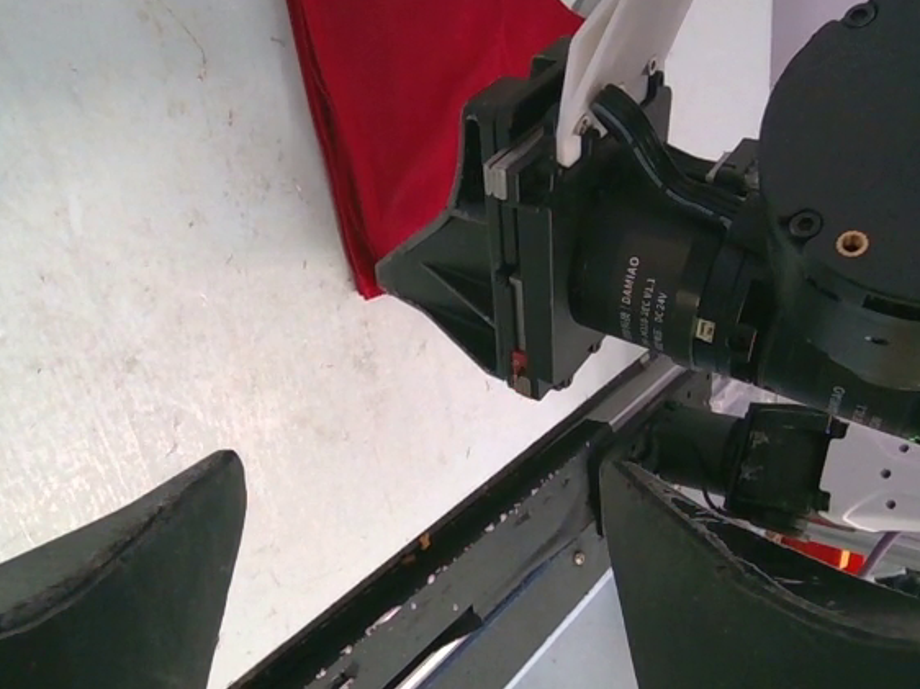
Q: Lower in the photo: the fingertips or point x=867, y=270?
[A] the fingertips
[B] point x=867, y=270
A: A
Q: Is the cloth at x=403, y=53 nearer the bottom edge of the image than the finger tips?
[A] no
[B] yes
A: A
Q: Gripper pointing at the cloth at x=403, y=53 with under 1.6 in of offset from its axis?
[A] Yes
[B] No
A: A
